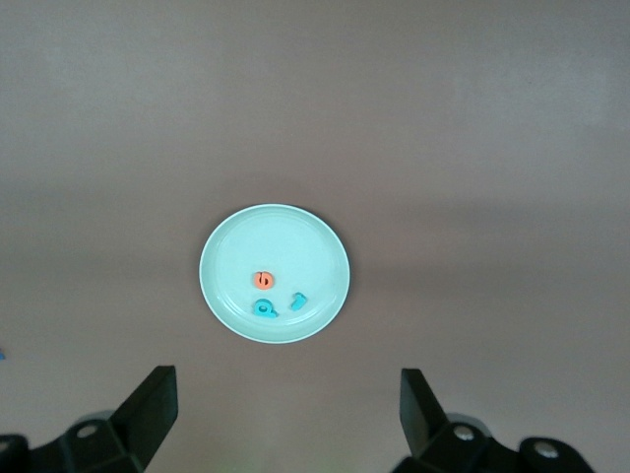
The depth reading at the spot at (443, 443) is 4.0 in.
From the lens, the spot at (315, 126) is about 18.7 in away.
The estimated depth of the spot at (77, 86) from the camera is 18.0 in.
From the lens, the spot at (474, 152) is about 19.2 in away.
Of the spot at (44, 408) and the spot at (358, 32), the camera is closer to the spot at (358, 32).
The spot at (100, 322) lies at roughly 21.5 in from the camera.
